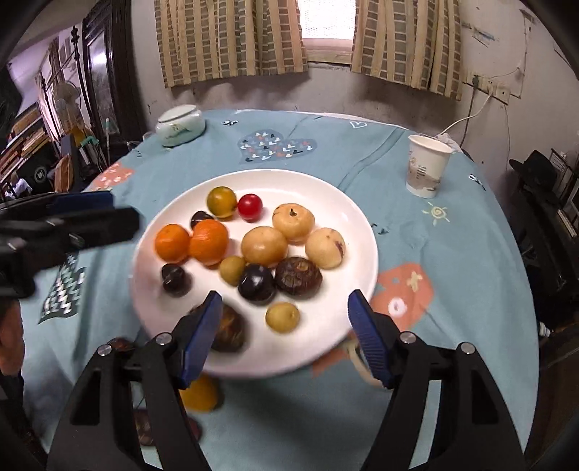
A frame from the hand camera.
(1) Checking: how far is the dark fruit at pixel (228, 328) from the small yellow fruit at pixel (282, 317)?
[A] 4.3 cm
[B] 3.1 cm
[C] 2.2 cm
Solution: [A] 4.3 cm
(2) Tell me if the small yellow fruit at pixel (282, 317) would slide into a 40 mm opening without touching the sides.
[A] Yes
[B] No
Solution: [A] Yes
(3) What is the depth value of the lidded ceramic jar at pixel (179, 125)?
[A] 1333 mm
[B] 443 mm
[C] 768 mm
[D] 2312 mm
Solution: [B] 443 mm
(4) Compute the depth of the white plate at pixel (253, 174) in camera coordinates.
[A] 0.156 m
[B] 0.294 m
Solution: [B] 0.294 m
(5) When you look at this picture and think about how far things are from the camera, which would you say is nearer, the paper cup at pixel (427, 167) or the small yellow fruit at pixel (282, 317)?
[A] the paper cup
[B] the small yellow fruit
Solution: [B] the small yellow fruit
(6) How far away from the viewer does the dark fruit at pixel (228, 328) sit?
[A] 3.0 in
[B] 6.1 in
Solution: [B] 6.1 in
